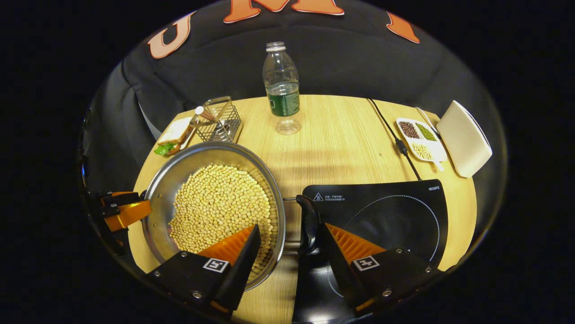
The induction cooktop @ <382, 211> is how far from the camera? 17.5cm
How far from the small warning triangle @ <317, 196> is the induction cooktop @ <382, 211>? 10.7cm
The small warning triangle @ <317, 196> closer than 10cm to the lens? nope
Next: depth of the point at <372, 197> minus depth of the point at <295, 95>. -4.5cm
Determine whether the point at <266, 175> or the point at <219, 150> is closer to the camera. the point at <266, 175>
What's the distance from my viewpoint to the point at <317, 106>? 38.4cm
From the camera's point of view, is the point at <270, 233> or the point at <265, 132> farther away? the point at <265, 132>
